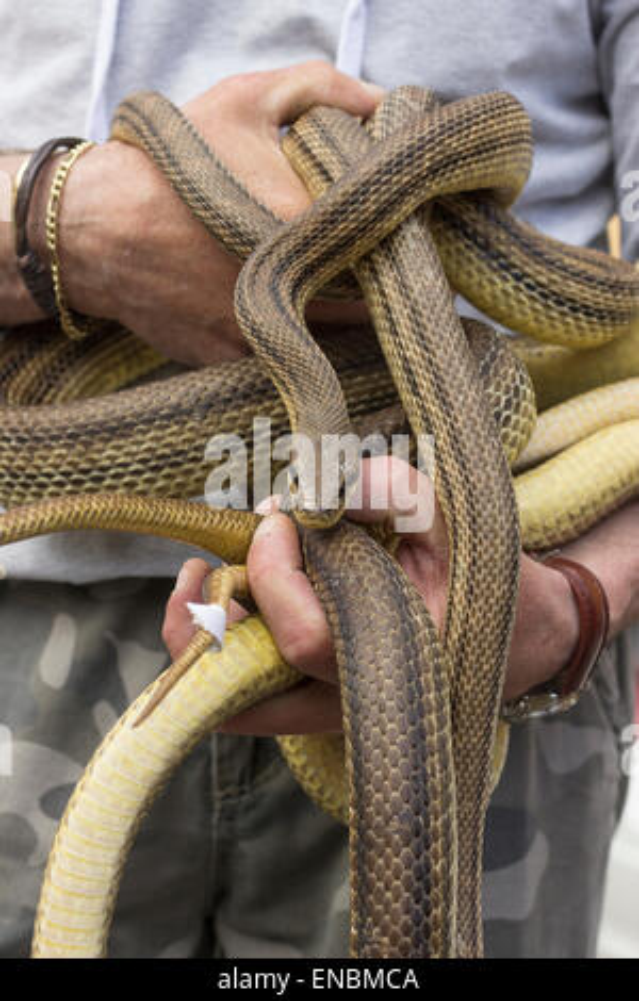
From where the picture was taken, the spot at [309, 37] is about 58.1cm away.
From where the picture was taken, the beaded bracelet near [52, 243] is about 52.8cm away.
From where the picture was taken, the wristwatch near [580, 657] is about 51.5cm away.
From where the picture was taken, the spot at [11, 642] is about 57.9cm away.
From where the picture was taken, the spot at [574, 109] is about 59.9cm away.
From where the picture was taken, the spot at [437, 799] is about 43.2cm away.
